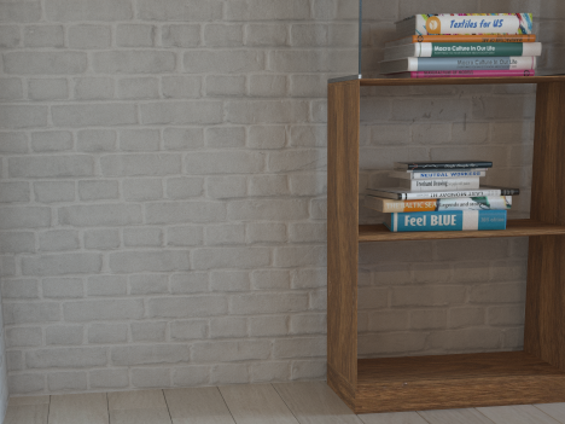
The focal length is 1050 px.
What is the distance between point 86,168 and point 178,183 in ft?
0.92

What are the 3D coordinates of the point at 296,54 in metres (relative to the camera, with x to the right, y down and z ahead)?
(0.04, -0.46, 3.29)

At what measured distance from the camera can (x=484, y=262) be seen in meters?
3.46

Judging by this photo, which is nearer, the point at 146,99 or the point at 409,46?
the point at 409,46

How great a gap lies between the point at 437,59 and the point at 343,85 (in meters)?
0.27

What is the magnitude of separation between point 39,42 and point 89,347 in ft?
3.00

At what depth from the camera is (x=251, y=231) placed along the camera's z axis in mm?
3312

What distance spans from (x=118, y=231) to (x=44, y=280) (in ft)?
0.90

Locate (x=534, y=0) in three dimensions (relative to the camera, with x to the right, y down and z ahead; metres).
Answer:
(0.77, -0.63, 3.42)

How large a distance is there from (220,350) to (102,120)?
79cm

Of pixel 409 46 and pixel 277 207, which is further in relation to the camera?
pixel 277 207

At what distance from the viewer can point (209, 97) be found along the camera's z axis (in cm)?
326

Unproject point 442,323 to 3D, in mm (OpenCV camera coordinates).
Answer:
(522, 364, 3454)

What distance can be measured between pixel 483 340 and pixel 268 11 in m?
1.25

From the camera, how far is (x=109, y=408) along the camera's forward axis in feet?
10.1

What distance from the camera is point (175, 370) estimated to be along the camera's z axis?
10.8ft

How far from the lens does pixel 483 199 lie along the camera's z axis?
10.1ft

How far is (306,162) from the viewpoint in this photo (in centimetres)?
333

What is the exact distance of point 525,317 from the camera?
343 cm

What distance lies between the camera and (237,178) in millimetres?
3291

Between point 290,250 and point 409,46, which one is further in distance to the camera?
point 290,250
